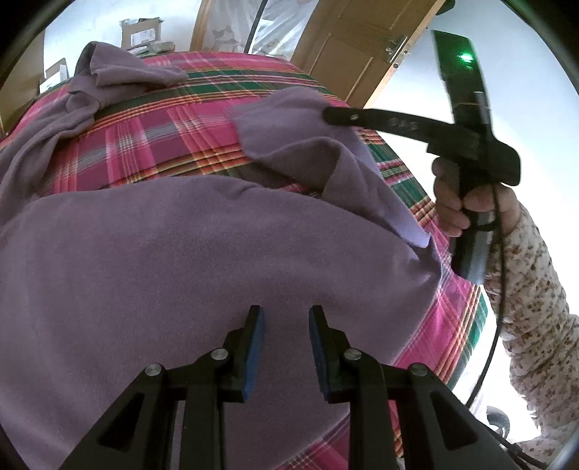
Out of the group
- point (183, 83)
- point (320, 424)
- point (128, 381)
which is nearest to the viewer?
point (128, 381)

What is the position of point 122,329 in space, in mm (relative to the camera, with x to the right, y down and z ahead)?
(-92, 42, 93)

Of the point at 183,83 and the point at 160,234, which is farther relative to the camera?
the point at 183,83

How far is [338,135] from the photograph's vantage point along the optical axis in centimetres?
18.9

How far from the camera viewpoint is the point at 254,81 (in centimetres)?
29.1

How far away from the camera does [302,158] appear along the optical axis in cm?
17.6

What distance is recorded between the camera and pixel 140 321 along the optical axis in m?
0.099

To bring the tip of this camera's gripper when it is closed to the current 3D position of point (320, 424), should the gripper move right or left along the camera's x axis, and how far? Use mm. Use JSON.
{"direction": "right", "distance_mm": 20}

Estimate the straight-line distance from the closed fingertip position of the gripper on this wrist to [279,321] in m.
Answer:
0.008

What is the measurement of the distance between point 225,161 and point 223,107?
0.109m

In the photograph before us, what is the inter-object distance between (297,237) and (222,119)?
0.168 meters

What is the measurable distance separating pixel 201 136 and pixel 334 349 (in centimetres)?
21.1

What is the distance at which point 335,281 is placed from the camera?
14.9 cm

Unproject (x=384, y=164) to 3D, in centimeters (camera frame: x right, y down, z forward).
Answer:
(14.0, -12.8, 27.8)

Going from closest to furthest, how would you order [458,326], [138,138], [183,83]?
[138,138] → [458,326] → [183,83]

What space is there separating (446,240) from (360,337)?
0.721 feet

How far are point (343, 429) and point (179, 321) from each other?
0.410ft

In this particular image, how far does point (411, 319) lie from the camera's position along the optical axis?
15.7 cm

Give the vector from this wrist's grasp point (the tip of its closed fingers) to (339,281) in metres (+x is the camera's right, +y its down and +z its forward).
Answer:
(0.037, -0.015, 0.019)

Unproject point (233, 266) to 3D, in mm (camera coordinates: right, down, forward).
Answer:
(-32, 8, 132)

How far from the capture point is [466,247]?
0.150m

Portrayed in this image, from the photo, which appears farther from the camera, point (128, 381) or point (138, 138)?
point (138, 138)

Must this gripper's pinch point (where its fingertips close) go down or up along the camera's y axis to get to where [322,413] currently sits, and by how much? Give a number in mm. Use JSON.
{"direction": "down", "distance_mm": 62}

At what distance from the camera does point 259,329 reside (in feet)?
0.339

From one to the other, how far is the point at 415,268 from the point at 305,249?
107 millimetres

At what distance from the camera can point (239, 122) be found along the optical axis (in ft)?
0.690

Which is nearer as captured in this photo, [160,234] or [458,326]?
[160,234]
